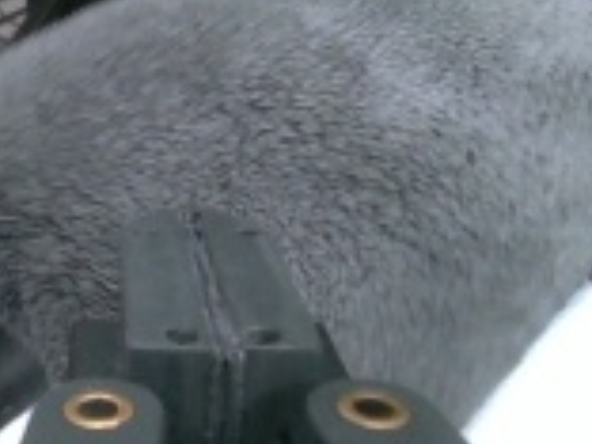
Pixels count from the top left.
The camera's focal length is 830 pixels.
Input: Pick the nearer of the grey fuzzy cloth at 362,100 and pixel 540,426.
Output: The grey fuzzy cloth at 362,100
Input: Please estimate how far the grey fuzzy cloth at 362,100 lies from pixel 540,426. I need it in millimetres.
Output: 377 mm
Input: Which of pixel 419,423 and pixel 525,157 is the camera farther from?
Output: Pixel 525,157
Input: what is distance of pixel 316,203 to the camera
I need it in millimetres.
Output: 126 mm
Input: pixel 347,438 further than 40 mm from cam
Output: Yes
